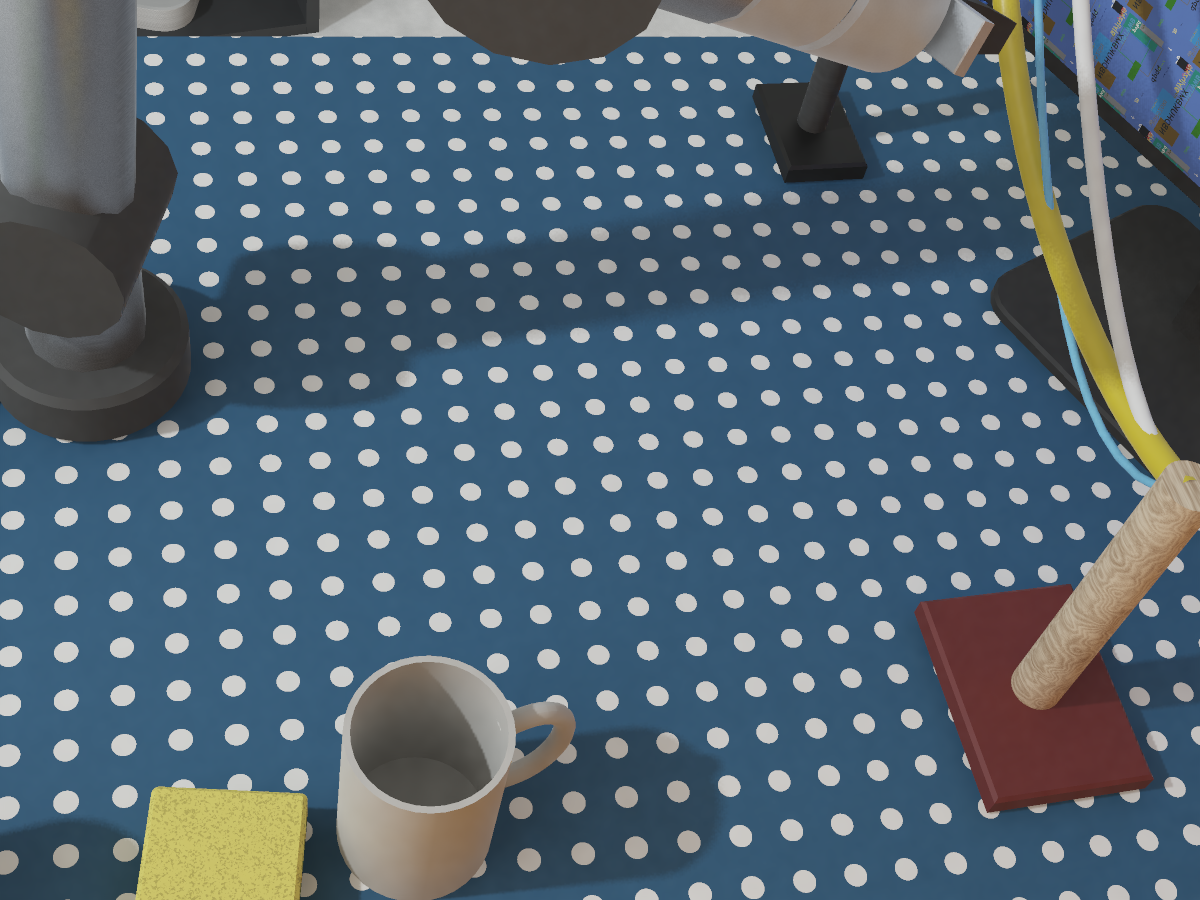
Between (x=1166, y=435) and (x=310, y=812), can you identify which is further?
(x=1166, y=435)

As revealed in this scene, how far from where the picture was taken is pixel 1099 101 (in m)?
0.995

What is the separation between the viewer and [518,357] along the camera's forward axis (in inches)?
37.46

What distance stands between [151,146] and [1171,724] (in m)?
0.593

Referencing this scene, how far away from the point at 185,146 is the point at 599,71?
273 mm

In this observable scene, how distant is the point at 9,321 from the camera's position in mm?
869

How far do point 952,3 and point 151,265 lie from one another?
0.524 m

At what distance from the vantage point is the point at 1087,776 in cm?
83.4

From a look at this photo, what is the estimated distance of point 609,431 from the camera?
0.931 metres

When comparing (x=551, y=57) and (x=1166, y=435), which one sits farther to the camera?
(x=1166, y=435)

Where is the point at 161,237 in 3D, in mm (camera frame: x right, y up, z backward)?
(-251, 121, -962)

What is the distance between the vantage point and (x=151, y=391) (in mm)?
863

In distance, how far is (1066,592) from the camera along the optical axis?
897 millimetres

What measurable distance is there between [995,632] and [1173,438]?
0.633 feet

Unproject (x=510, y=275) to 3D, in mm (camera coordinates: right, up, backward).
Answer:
(-52, 102, -986)

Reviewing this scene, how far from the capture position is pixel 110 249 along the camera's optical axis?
77.3cm

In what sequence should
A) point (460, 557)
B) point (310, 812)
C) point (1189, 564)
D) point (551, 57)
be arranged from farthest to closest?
point (1189, 564) → point (460, 557) → point (310, 812) → point (551, 57)

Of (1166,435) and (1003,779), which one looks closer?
(1003,779)

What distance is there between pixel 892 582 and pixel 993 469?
0.106m

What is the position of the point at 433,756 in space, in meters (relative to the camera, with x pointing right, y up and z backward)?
(-0.079, -0.145, -0.795)

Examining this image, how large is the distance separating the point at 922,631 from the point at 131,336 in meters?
0.436

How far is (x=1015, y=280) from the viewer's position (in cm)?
103.3

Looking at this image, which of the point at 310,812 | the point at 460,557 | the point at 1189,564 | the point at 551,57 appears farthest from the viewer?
the point at 1189,564
